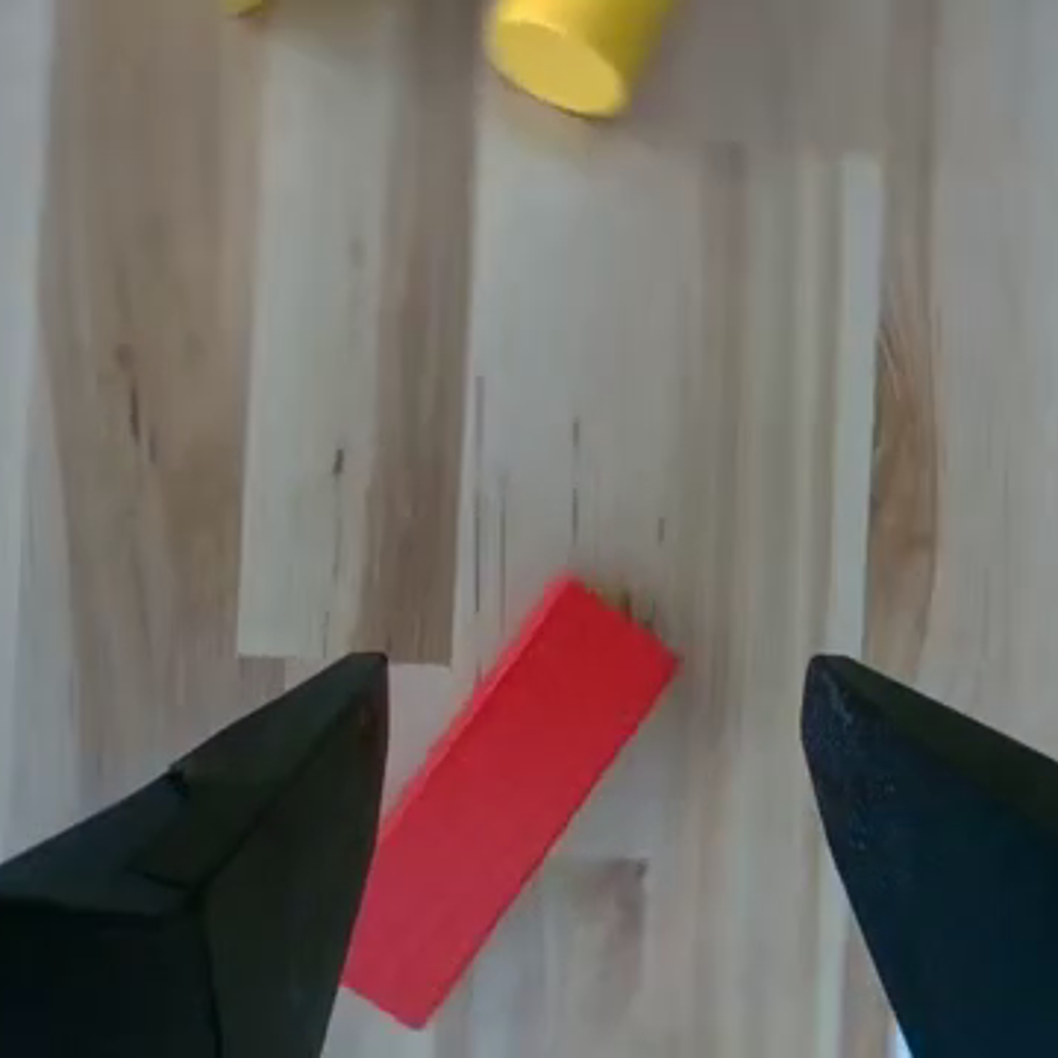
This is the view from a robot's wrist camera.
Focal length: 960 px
What does the long red block measure lengthwise? 87 millimetres
Set the gripper width for the long red block: how wide is it? 29 millimetres
What is the Euclidean distance between the long red block at [568, 692] and the yellow cylinder at [568, 45]? 120 millimetres
